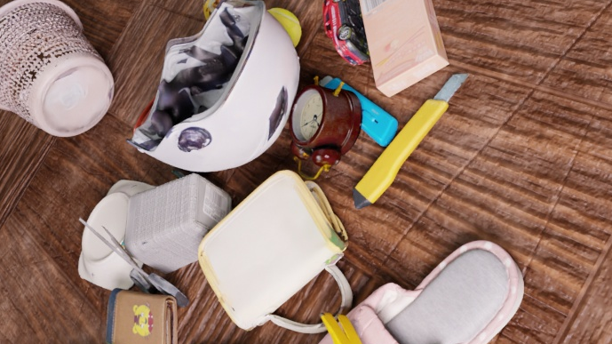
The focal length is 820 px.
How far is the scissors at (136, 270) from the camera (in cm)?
103.3
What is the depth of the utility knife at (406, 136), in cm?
89.8
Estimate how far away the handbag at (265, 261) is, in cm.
91.8
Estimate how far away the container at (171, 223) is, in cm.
105.6
